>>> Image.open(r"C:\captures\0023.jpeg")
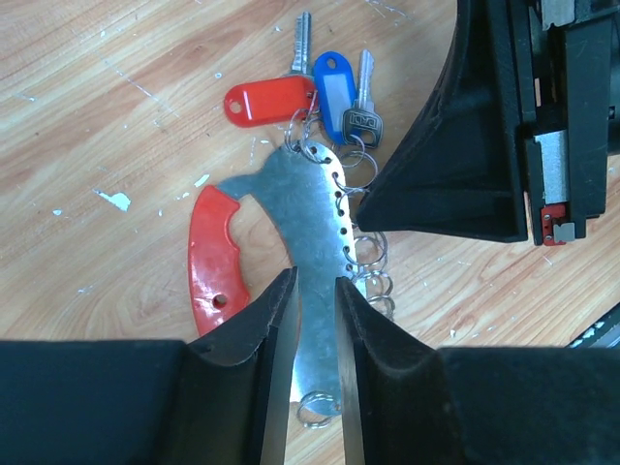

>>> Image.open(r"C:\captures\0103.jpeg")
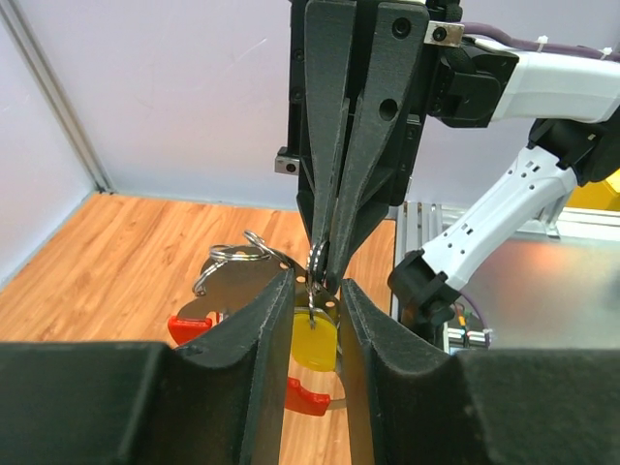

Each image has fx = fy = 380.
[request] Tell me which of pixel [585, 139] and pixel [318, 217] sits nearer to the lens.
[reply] pixel [318, 217]
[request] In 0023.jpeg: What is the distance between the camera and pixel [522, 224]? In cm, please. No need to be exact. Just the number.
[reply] 15
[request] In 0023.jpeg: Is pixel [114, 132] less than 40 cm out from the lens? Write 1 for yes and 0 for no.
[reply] 1
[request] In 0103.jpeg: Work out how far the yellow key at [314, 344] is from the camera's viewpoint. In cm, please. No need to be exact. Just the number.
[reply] 16
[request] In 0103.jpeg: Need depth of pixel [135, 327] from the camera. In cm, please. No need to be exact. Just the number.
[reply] 62
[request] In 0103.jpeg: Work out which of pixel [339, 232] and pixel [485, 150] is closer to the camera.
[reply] pixel [339, 232]
